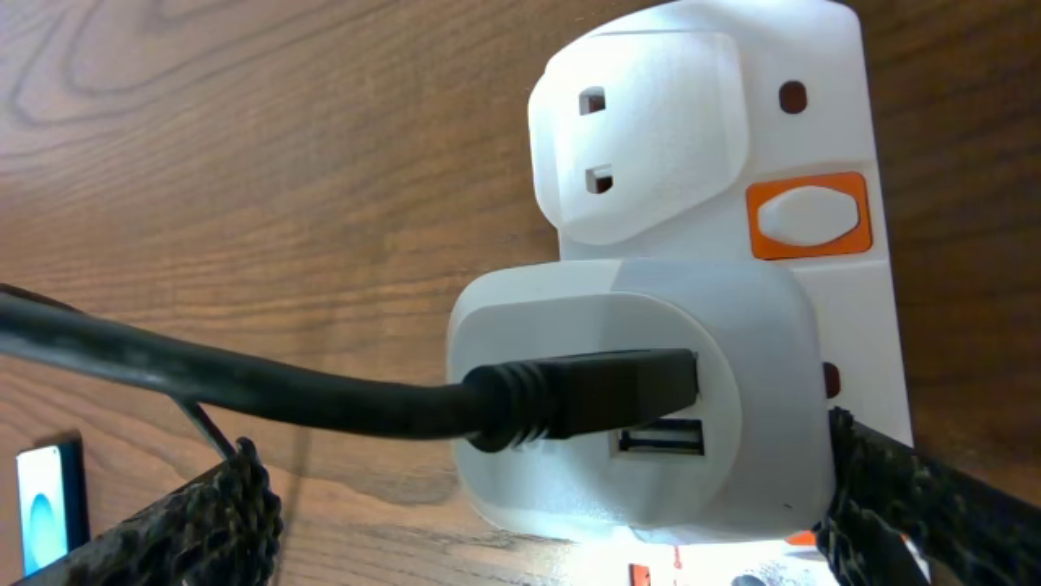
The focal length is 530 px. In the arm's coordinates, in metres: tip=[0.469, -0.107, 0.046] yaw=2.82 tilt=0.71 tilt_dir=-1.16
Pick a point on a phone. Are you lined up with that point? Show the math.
Phone: at (52, 490)
Going straight down, the gripper lands at: (514, 484)
Gap right in the image ≈ -0.344 m
Gap up in the image ≈ -0.068 m
Image right, in the arm's axes = (cos(yaw), sin(yaw)) = (cos(2.82), sin(2.82)) = (-0.949, 0.316)
Image up, in the arm's axes = (-sin(yaw), cos(yaw)) = (-0.316, -0.949)
Move = gap right × image right + gap up × image up = -0.344 × (-0.949, 0.316) + (-0.068) × (-0.316, -0.949) = (0.348, -0.044) m
New position = tip + move = (0.469, -0.107) + (0.348, -0.044) = (0.817, -0.151) m
Distance to move = √(0.348² + (-0.044)²) = 0.351 m
Lined up (within 0.02 m)? 0.351 ≥ 0.02, so no
